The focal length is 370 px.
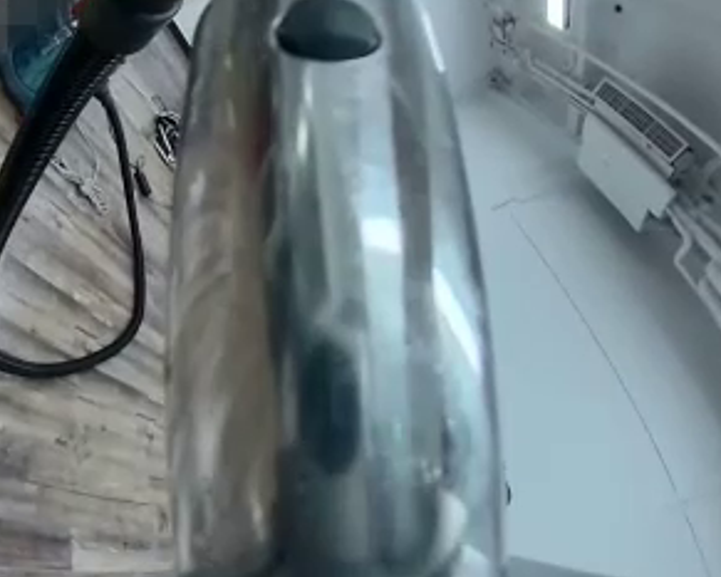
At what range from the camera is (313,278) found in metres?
0.061

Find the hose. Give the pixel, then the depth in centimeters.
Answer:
(33, 224), 95.2 centimeters

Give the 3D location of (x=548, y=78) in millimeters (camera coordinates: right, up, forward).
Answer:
(1725, 1994, 3185)

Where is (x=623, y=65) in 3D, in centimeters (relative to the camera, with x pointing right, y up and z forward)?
(208.1, 185.8, 255.5)

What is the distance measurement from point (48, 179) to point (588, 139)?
11.116 feet

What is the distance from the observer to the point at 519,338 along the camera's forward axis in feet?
8.064

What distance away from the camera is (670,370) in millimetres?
2033

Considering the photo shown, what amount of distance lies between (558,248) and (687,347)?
3.845 feet

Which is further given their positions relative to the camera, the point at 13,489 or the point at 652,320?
the point at 652,320

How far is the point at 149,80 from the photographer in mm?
2242

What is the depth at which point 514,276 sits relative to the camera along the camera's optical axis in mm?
2750

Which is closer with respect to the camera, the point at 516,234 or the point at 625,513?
the point at 625,513

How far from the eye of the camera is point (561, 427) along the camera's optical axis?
2.044 meters

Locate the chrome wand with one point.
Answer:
[318,350]

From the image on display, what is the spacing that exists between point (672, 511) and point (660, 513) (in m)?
0.082

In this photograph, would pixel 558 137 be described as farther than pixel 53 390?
Yes

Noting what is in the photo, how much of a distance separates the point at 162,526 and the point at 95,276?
2.869 ft

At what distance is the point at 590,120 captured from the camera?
8.542 feet

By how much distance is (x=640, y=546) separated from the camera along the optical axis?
1514 mm
